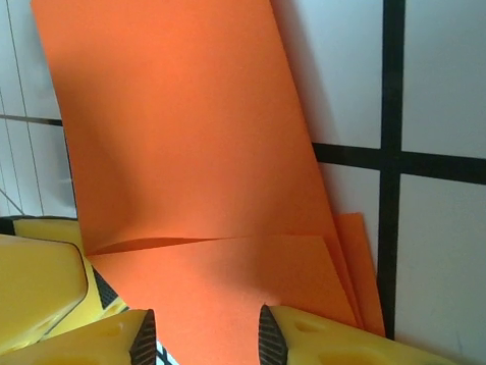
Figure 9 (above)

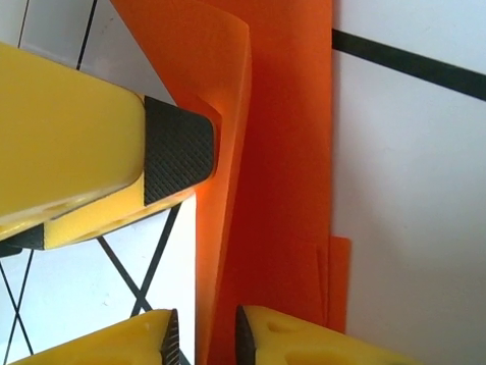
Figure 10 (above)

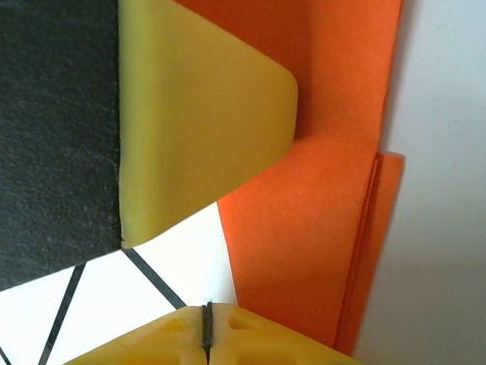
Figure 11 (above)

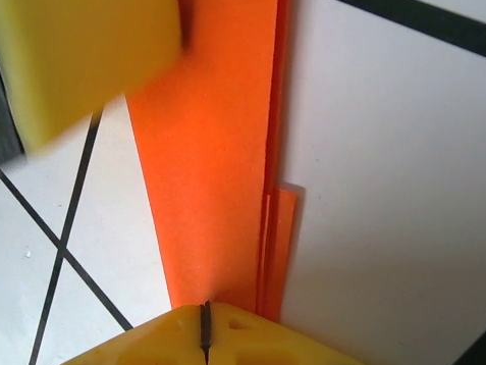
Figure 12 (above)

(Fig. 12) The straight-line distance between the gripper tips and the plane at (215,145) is 4.2 centimetres.
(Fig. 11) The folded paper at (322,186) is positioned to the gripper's right.
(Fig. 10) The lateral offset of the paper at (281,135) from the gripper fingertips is 1.7 centimetres to the right.
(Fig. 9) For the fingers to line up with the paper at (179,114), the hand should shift 0.7 centimetres to the left.
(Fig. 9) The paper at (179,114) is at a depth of 10.8 centimetres.
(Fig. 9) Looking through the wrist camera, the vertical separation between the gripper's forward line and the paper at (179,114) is 4.0 centimetres up.
